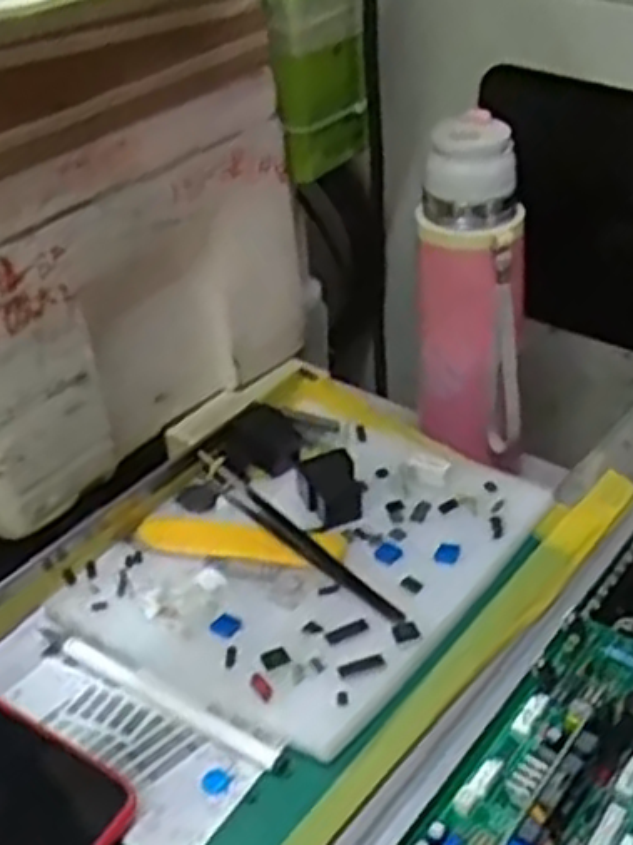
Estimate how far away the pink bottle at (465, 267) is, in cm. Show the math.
Endpoints: (474, 107), (467, 456)
True size ≈ 21.2 cm
Apparent size = √((474 - 467)² + (456 - 107)²) = 349 px
Focal length ≈ 1080 px
Distance = focal length × true size / apparent size = 1080 × 21.2 / 349 = 65.6 cm
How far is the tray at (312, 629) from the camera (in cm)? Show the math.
Endpoints: (46, 607), (548, 493)
True size ≈ 23.9 cm
Apparent size = √((548 - 46)² + (607 - 493)²) = 515 px
Distance = focal length × true size / apparent size = 1080 × 23.9 / 515 = 50.1 cm
